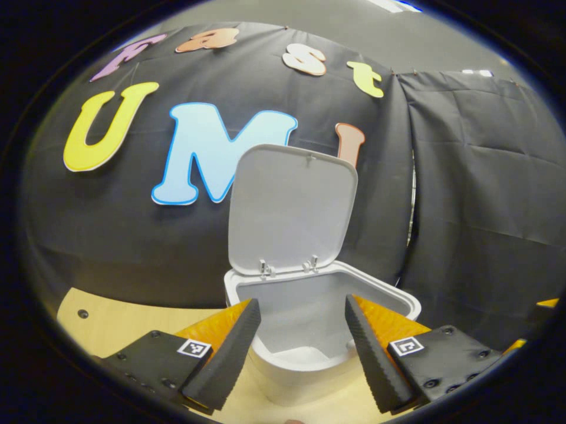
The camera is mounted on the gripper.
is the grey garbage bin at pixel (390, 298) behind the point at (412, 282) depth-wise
Nope.

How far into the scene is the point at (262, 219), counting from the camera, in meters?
0.278 meters.

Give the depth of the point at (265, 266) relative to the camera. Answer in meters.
0.294 meters.

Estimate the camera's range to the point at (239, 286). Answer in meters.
0.256 meters.

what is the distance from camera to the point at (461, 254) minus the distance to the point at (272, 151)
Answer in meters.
0.264 meters.

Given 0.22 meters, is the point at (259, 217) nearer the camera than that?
Nope.

